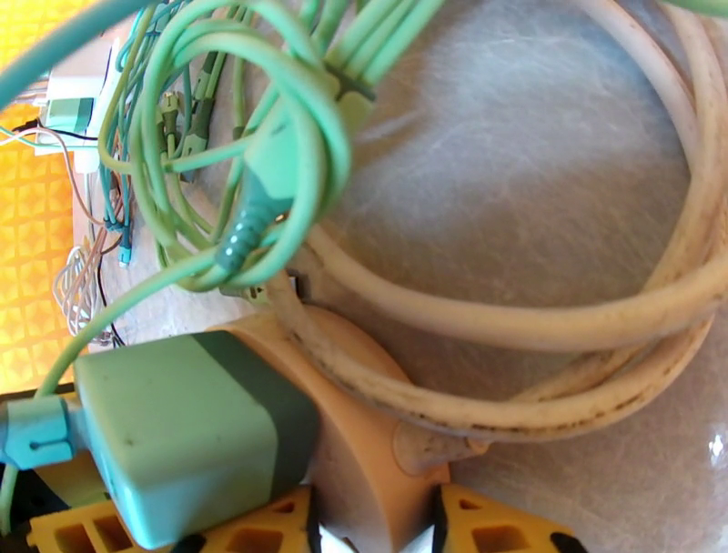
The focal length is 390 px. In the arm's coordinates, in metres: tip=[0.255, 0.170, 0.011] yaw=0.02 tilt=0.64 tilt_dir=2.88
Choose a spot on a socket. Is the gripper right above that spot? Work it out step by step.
Socket: pixel (364, 427)
Going straight down, the gripper lands at: (387, 487)
Error right in the picture ≈ -0.002 m
Error up in the picture ≈ 0.024 m
Picture right, in the arm's axes = (cos(yaw), sin(yaw)) = (cos(0.02), sin(0.02)) = (1.000, 0.020)
Picture up, in the arm's axes = (-sin(yaw), cos(yaw)) = (-0.020, 1.000)
Move = error right × picture right + error up × picture up = -0.002 × (1.000, 0.020) + 0.024 × (-0.020, 1.000) = (-0.002, 0.024) m
Target = tip + move = (0.255, 0.170) + (-0.002, 0.024) = (0.253, 0.194) m
Length of the move = √((-0.002)² + 0.024²) = 0.024 m
Lined up (within 0.02 m)? 0.024 ≥ 0.02, so no
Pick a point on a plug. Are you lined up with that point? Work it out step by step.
Plug: pixel (182, 427)
Going straight down, the gripper lands at: (387, 487)
Error right in the picture ≈ -0.020 m
Error up in the picture ≈ 0.032 m
Picture right, in the arm's axes = (cos(yaw), sin(yaw)) = (cos(0.02), sin(0.02)) = (1.000, 0.020)
Picture up, in the arm's axes = (-sin(yaw), cos(yaw)) = (-0.020, 1.000)
Move = error right × picture right + error up × picture up = -0.020 × (1.000, 0.020) + 0.032 × (-0.020, 1.000) = (-0.021, 0.032) m
Target = tip + move = (0.255, 0.170) + (-0.021, 0.032) = (0.234, 0.202) m
Length of the move = √((-0.021)² + 0.032²) = 0.038 m
Lined up (within 0.02 m)? 0.038 ≥ 0.02, so no
